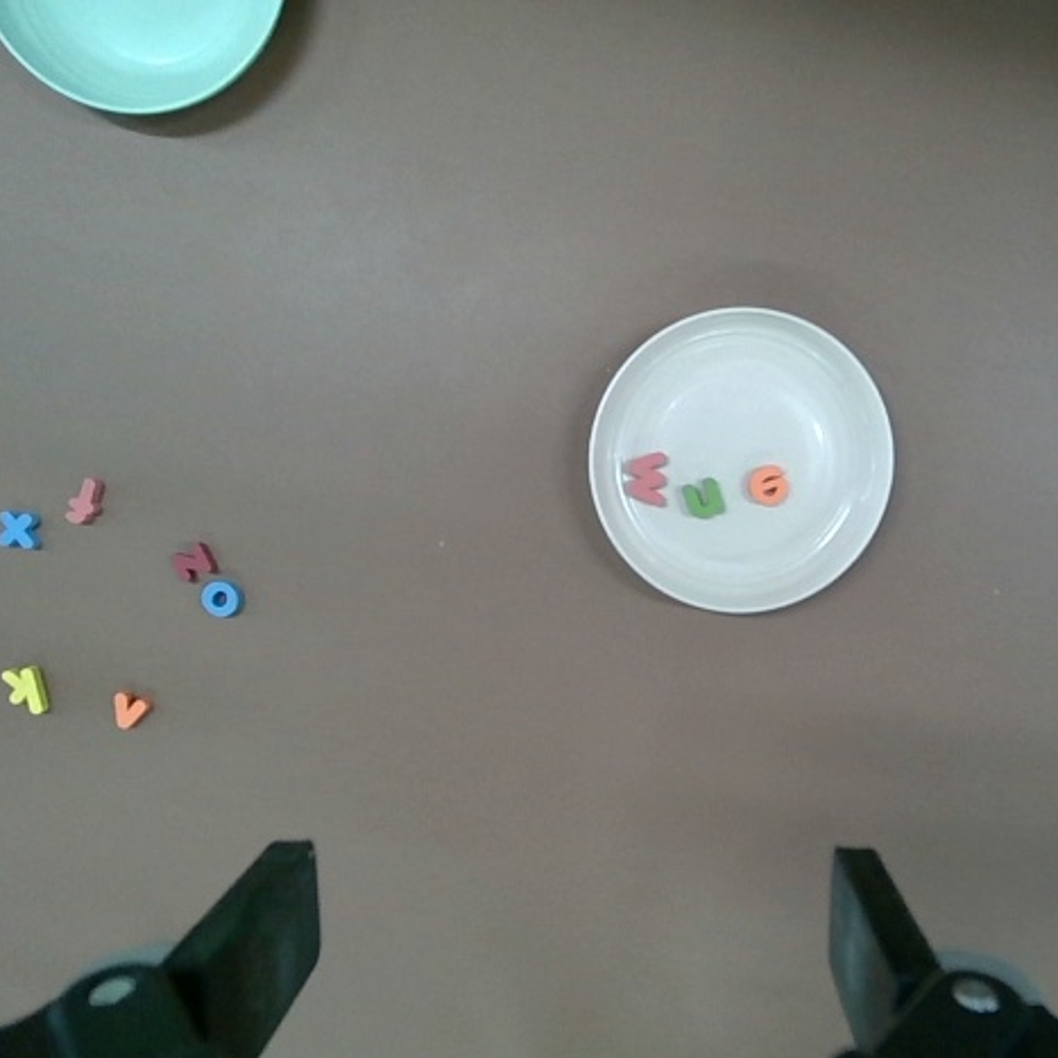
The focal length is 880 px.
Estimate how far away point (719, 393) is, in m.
0.585
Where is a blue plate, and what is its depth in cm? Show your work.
Location: (114, 55)
Edges: (16, 57), (254, 57)
Span in pixels = 254 − 16 = 238 px
True span ≈ 14.8 cm
Distance from the camera = focal length × true span / span in pixels = 880 × 14.8 / 238 = 54.7 cm
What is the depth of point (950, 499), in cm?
59.7
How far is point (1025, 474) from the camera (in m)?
0.594
